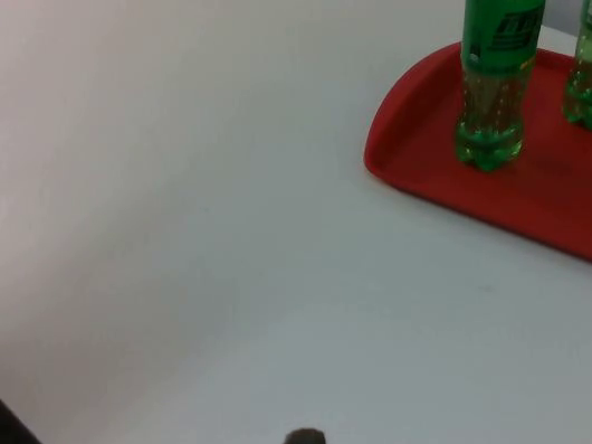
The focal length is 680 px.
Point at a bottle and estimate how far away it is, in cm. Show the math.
Position in the image: (503, 28)
Opposite edges: (464, 80), (525, 86)
Size in the image = √((525 − 464)² + (86 − 80)²) = 61 px
Physical size ≈ 4.9 cm
Depth = focal length × physical size ÷ size in the image = 680 × 4.9 ÷ 61 = 54.6 cm
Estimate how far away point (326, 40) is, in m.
0.77
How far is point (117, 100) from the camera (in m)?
0.70
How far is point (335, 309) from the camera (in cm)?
50.8
